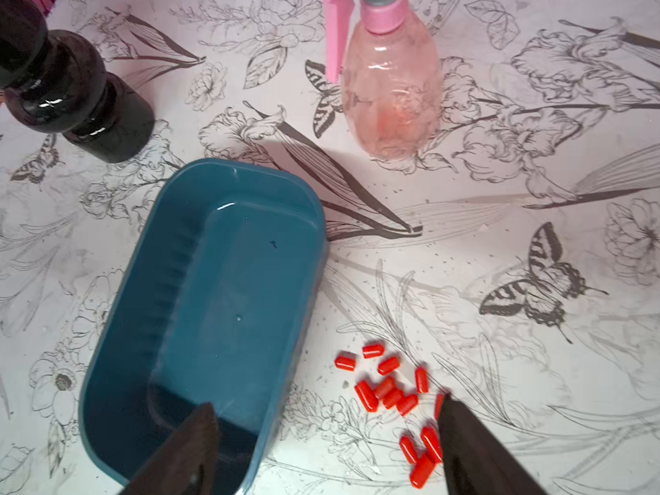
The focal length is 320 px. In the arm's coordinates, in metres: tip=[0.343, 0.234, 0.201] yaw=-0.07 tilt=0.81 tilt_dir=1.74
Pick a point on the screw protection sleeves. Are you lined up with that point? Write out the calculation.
Screw protection sleeves: at (393, 397)
Spot straight below the gripper: (383, 377)
Offset right in the picture ≈ 0.008 m
Offset up in the picture ≈ -0.013 m
Picture right, in the arm's axes = (cos(yaw), sin(yaw)) = (cos(-0.07), sin(-0.07)) = (0.998, -0.070)
Picture up, in the arm's axes = (-sin(yaw), cos(yaw)) = (0.070, 0.998)
Move = offset right * picture right + offset up * picture up = 0.008 * (0.998, -0.070) + (-0.013) * (0.070, 0.998) = (0.007, -0.014) m
Goal = tip + move = (0.343, 0.234) + (0.007, -0.014) = (0.350, 0.220) m
Distance to move = sqrt(0.007^2 + (-0.014)^2) = 0.016 m
Lined up (within 0.02 m)? 0.016 < 0.02, so yes
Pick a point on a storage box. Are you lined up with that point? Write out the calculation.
Storage box: at (226, 278)
Spot straight below the gripper: (383, 377)
Offset right in the picture ≈ -0.154 m
Offset up in the picture ≈ 0.083 m
Picture right, in the arm's axes = (cos(yaw), sin(yaw)) = (cos(-0.07), sin(-0.07)) = (0.998, -0.070)
Picture up, in the arm's axes = (-sin(yaw), cos(yaw)) = (0.070, 0.998)
Move = offset right * picture right + offset up * picture up = -0.154 * (0.998, -0.070) + 0.083 * (0.070, 0.998) = (-0.148, 0.094) m
Goal = tip + move = (0.343, 0.234) + (-0.148, 0.094) = (0.195, 0.328) m
Distance to move = sqrt((-0.148)^2 + 0.094^2) = 0.175 m
Lined up (within 0.02 m)? 0.175 >= 0.02, so no
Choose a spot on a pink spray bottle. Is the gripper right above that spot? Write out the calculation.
Pink spray bottle: at (391, 95)
Spot straight below the gripper: (383, 377)
Offset right in the picture ≈ 0.021 m
Offset up in the picture ≈ 0.192 m
Picture right, in the arm's axes = (cos(yaw), sin(yaw)) = (cos(-0.07), sin(-0.07)) = (0.998, -0.070)
Picture up, in the arm's axes = (-sin(yaw), cos(yaw)) = (0.070, 0.998)
Move = offset right * picture right + offset up * picture up = 0.021 * (0.998, -0.070) + 0.192 * (0.070, 0.998) = (0.034, 0.190) m
Goal = tip + move = (0.343, 0.234) + (0.034, 0.190) = (0.377, 0.424) m
Distance to move = sqrt(0.034^2 + 0.190^2) = 0.193 m
Lined up (within 0.02 m)? 0.193 >= 0.02, so no
